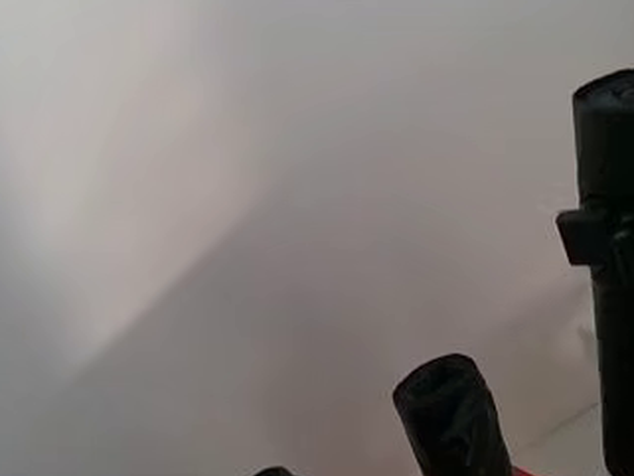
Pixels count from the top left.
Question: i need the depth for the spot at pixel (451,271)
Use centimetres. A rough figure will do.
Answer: 54 centimeters

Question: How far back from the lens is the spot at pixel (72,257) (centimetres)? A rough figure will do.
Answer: 44 centimeters

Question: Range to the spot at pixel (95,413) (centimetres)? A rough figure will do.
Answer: 45 centimeters

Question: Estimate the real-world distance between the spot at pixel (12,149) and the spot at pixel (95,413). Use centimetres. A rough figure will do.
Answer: 15 centimeters

